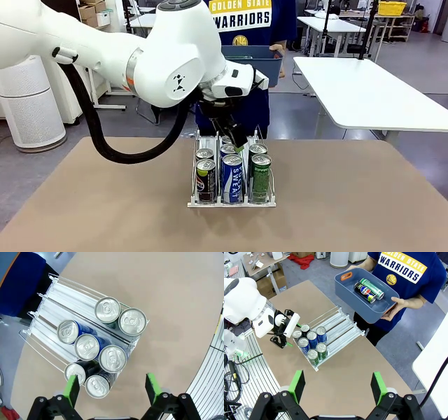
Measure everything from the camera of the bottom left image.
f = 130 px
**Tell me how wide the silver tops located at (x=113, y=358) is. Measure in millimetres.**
From the image, the width of the silver tops located at (x=113, y=358) is estimated at 50 millimeters.

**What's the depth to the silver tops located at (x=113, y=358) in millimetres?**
The distance between the camera and the silver tops located at (x=113, y=358) comes out to 226 millimeters.

